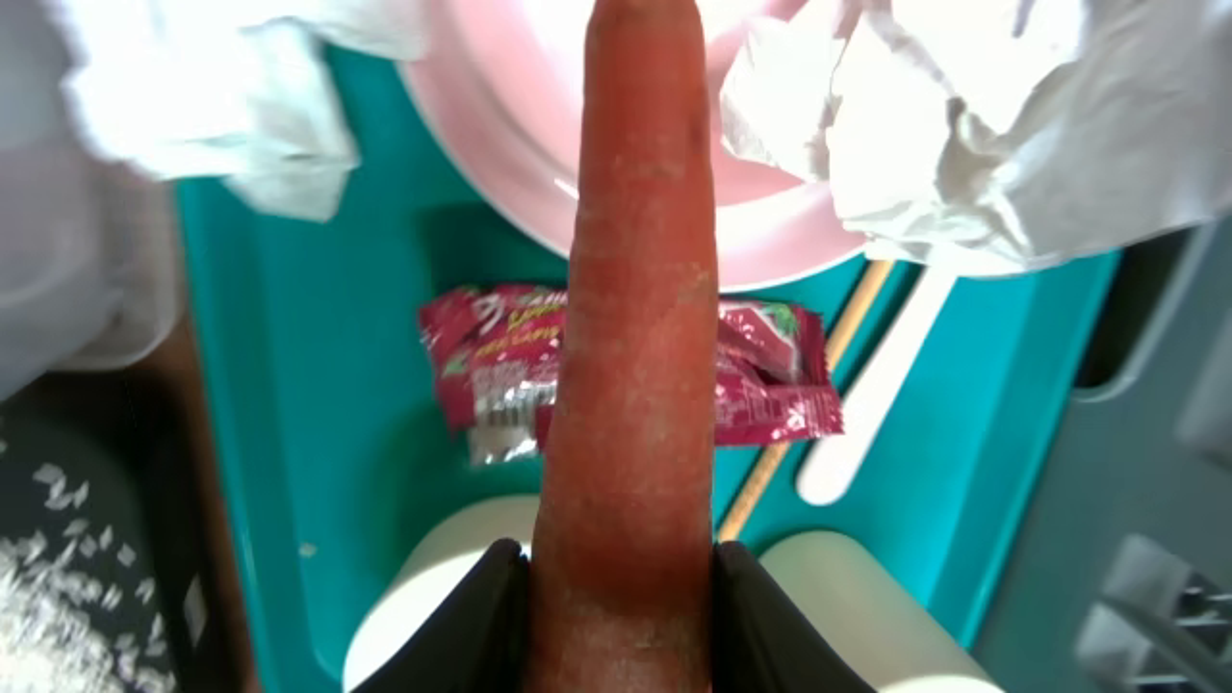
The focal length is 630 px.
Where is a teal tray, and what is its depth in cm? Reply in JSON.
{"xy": [349, 474], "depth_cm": 22.9}
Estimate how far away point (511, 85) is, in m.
0.178
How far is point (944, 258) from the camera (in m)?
0.141
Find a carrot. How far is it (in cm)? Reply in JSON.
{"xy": [622, 528], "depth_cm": 8.0}
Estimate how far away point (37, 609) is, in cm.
23.5
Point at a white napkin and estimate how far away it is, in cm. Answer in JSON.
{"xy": [1007, 124], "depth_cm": 13.2}
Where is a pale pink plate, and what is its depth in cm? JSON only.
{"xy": [493, 85], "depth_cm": 17.6}
